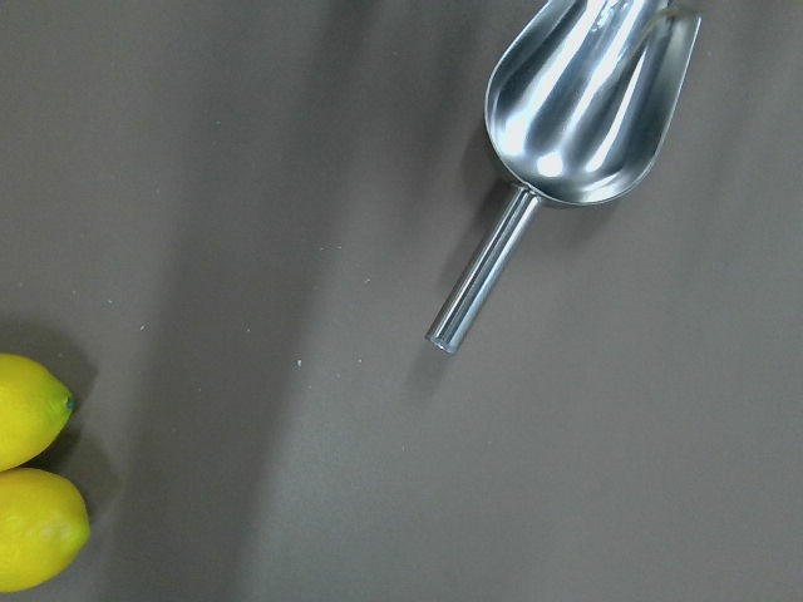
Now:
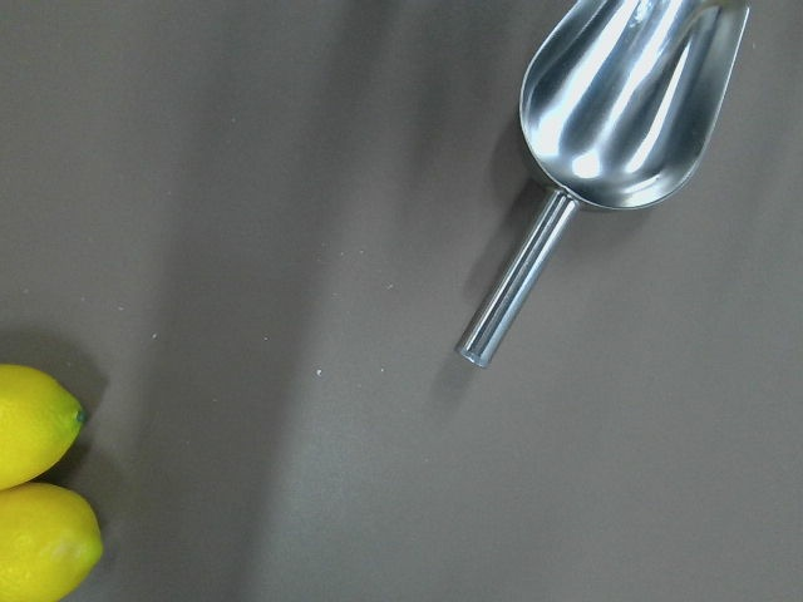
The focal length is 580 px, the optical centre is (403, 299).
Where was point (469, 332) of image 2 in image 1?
[439, 321]
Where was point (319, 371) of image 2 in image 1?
[299, 362]
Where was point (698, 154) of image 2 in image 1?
[653, 154]
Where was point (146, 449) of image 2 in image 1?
[133, 437]
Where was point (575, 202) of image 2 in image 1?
[538, 198]
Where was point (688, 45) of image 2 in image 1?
[644, 52]
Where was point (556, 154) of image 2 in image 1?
[521, 154]
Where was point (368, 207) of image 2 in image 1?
[346, 204]
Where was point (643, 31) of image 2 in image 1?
[604, 37]
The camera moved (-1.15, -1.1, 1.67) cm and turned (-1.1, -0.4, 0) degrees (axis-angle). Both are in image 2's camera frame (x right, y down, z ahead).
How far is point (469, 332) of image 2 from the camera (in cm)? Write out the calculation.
In image 1: (439, 321)
Lens distortion: small
Without the rotation = (439, 321) rotated by (1.1, 0.4, 0) degrees = (443, 310)
Parallax in x = 443 - 469 = -26 px
Pixels from centre = 443 - 403 = 40 px
Depth = (focal length * move right - pixels from centre * move ahead) / parallax = (580 * (-1.15) - 40 * 1.67) / (-26) = (-667 - 66.8) / (-26) = -733.8 / (-26) = 28.2 cm
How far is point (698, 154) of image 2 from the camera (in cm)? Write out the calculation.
In image 1: (653, 154)
Lens distortion: small
Without the rotation = (653, 154) rotated by (1.1, 0.4, 0) degrees = (659, 142)
Parallax in x = 659 - 698 = -39 px
Pixels from centre = 659 - 403 = 256 px
Depth = (focal length * move right - pixels from centre * move ahead) / parallax = (580 * (-1.15) - 256 * 1.67) / (-39) = (-667 - 427.52) / (-39) = -1094.52 / (-39) = 28.1 cm
